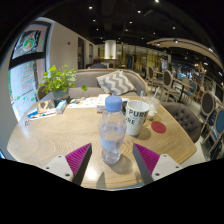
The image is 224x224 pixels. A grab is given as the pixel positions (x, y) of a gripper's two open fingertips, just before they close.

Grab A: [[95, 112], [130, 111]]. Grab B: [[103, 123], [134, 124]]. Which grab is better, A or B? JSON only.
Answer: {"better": "A", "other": "misses"}

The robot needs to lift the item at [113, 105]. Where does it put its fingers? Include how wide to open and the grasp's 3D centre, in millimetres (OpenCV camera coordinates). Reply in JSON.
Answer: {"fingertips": [[98, 114], [127, 116]], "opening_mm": 56, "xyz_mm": [2, 7, 166]}

